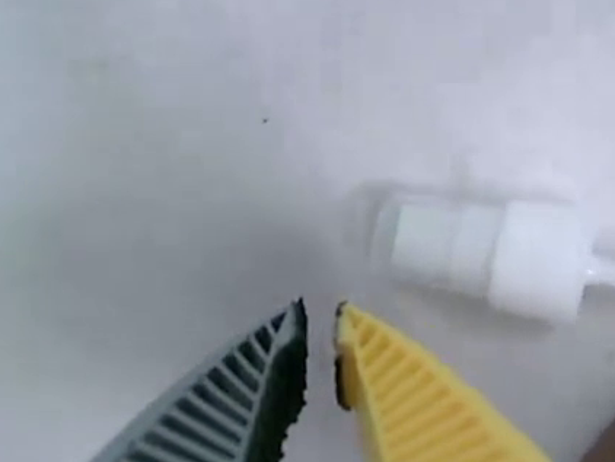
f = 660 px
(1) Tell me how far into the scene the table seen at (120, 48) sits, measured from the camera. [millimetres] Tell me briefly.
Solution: The table seen at (120, 48) lies at roughly 159 mm from the camera.
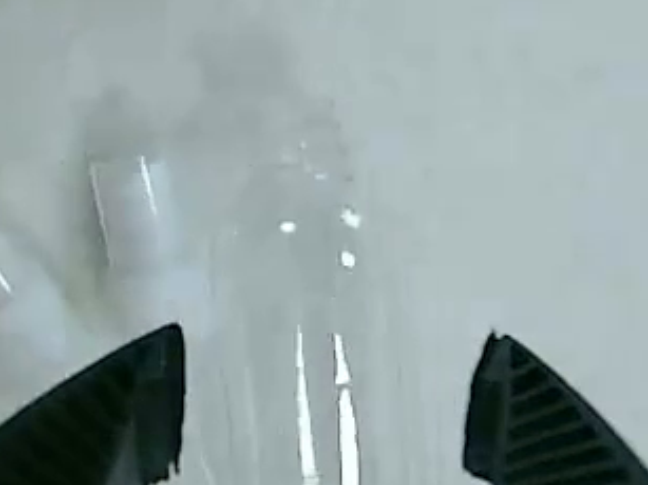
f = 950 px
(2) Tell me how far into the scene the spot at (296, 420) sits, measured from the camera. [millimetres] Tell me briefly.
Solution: The spot at (296, 420) lies at roughly 247 mm from the camera.
